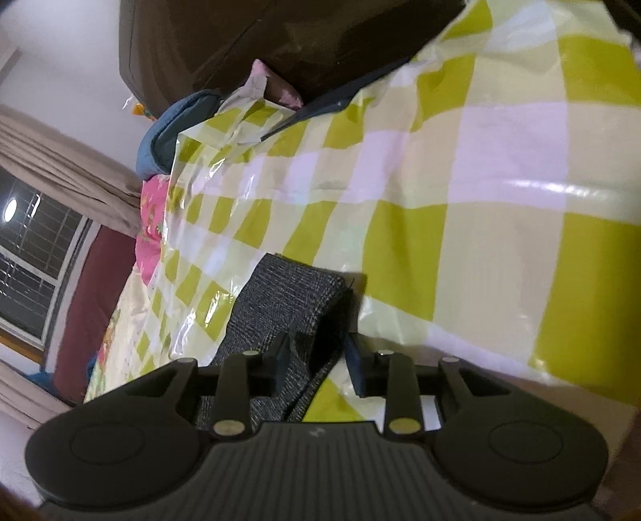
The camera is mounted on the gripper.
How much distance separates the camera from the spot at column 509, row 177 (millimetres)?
103
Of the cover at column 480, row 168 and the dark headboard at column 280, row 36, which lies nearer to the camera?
cover
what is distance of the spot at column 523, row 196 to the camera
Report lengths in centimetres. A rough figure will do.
10
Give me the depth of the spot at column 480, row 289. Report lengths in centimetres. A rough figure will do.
10
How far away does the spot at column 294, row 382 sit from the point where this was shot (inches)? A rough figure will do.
6
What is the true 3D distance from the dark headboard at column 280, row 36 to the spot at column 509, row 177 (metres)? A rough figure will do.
0.50
